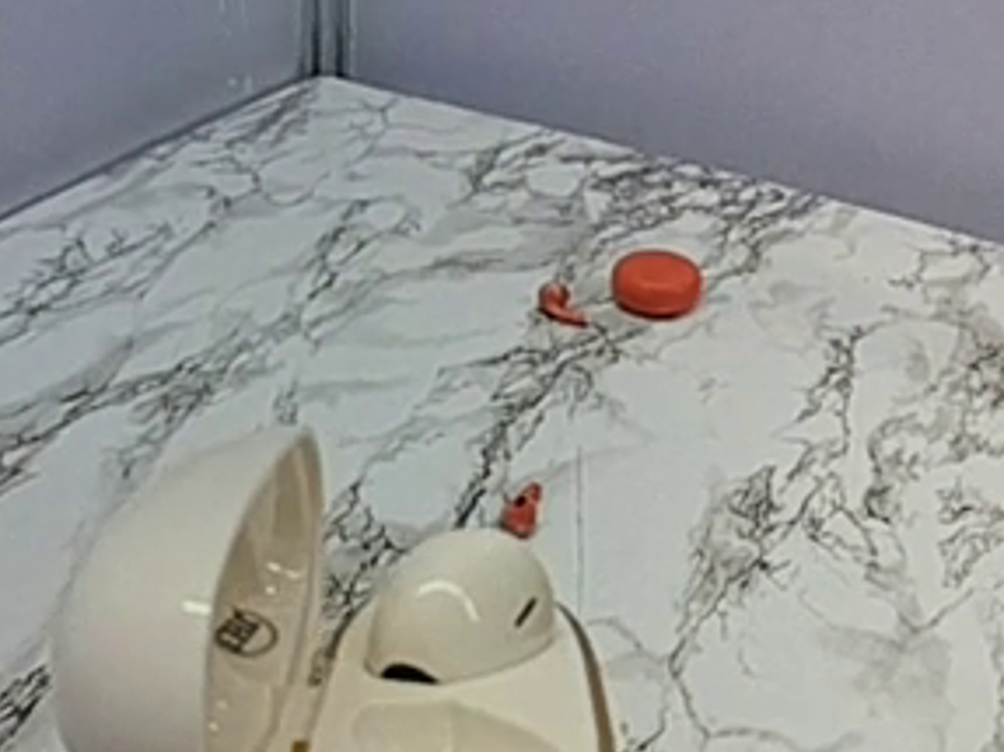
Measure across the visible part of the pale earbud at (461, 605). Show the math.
Actual span ≈ 1.5 cm
Edge pixels: (376, 605), (550, 605)
Apparent span = 550 - 376 = 174 px
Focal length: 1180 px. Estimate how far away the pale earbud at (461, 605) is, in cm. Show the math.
Distance from the camera = focal length · actual span / apparent span = 1180 · 1.5 / 174 = 10.2 cm
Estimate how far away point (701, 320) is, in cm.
61.7
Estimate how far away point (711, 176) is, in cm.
78.7
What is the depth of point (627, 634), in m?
0.416
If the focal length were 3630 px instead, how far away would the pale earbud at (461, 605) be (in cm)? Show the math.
Distance from the camera = focal length · actual span / apparent span = 3630 · 1.5 / 174 = 31.3 cm
